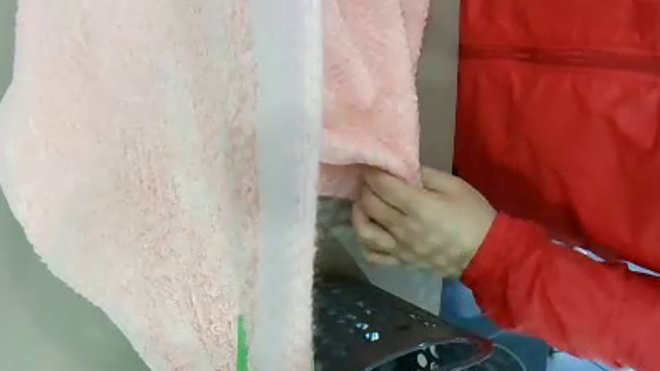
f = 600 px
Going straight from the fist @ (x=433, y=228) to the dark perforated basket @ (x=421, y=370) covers 12cm.
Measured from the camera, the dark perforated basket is 39cm away.
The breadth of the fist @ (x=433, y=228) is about 11cm.
